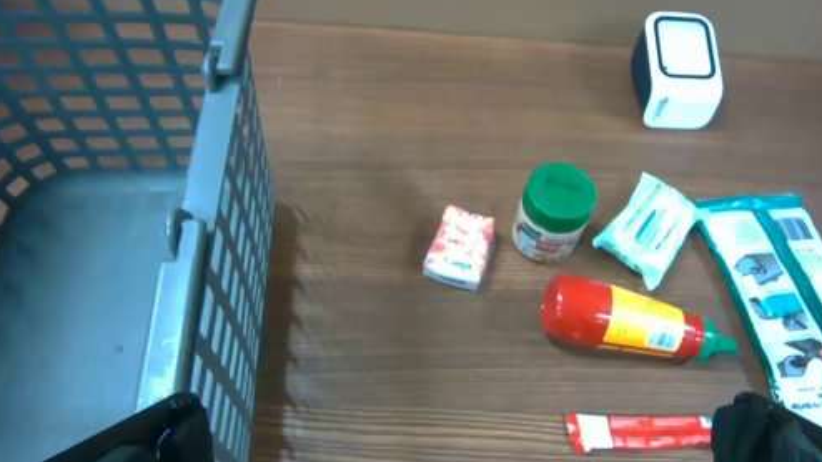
Judging by the camera view, is the red sauce bottle farther away than 20 cm from the gripper's fingertips, straight-line? yes
If you had to move the green-lidded jar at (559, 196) by hand to line it up with the gripper, which sideways direction in the image would you move it? left
In the image, is the green-lidded jar down or up with respect to the red sauce bottle? up
